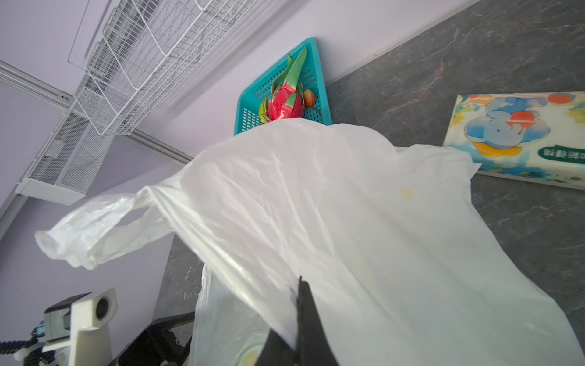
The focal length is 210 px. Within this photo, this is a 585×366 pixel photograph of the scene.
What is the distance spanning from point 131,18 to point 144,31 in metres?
0.032

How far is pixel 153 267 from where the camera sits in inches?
27.38

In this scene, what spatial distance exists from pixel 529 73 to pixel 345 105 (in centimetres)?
29.0

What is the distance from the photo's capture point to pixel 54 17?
17.82 inches

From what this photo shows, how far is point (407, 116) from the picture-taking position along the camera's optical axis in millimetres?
382

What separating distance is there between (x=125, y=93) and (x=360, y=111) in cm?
66.8

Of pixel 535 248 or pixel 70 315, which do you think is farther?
pixel 535 248

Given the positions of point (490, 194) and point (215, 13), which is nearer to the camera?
point (490, 194)

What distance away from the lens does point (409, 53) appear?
0.429 meters

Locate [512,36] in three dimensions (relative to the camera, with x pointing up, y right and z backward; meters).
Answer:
(0.207, 0.345, -0.325)

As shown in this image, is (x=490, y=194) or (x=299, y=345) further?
(x=490, y=194)

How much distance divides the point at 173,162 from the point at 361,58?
2.599 ft

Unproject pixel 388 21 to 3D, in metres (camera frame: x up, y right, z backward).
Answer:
(0.313, 0.202, -0.445)

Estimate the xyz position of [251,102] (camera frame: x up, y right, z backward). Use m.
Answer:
(0.199, -0.128, -0.595)

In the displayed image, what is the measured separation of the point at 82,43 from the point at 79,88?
0.113 m

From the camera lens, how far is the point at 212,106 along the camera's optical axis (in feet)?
2.183

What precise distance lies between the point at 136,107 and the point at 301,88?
15.27 inches

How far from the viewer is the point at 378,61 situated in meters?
0.472

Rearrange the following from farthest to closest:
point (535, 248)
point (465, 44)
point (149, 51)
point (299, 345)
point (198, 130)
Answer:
point (198, 130) → point (149, 51) → point (465, 44) → point (535, 248) → point (299, 345)

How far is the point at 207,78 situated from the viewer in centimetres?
58.4

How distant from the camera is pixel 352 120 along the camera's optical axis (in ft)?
1.489

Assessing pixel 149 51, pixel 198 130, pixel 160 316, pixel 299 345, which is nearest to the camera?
pixel 299 345

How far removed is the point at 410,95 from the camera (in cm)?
39.4
